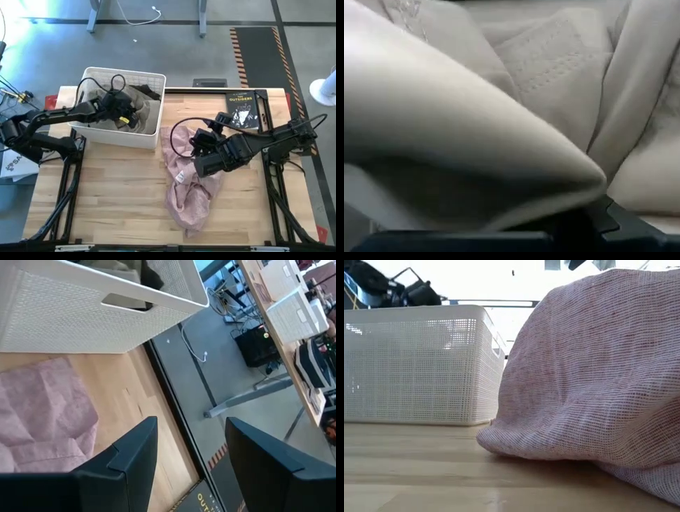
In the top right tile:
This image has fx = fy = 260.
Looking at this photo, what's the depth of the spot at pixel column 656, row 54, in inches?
Its depth is about 5.3 in.
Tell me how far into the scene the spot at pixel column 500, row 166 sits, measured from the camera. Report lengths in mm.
68 mm from the camera.
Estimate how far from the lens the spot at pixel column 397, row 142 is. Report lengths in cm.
The depth is 6.7 cm.
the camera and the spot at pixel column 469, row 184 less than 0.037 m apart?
no
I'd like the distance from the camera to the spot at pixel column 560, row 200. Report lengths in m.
It's 0.070 m away.
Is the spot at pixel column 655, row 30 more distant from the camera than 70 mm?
yes
